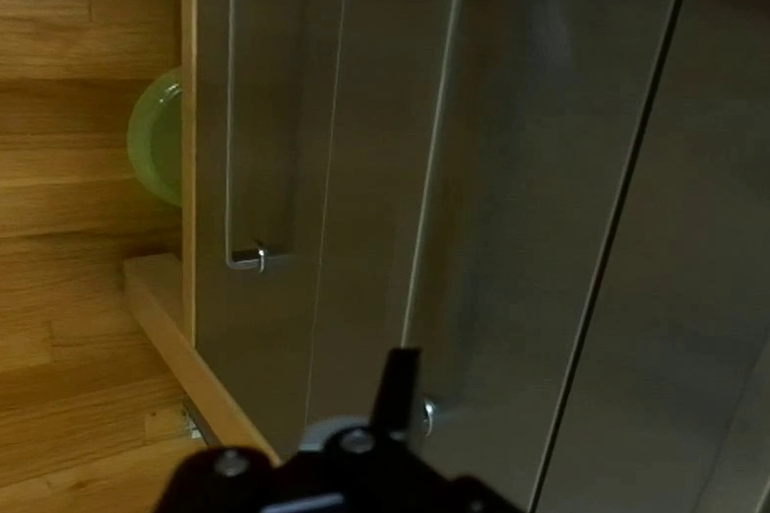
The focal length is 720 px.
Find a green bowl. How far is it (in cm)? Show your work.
Location: (154, 132)
Endpoints: (153, 194), (154, 81)
Apparent size = √((154 - 153)² + (194 - 81)²) = 113 px
Real size ≈ 12.9 cm
Depth = focal length × real size / apparent size = 720 × 12.9 / 113 = 82.2 cm
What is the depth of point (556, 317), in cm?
31.8
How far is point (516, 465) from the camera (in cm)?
35.5
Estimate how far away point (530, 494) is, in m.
0.35
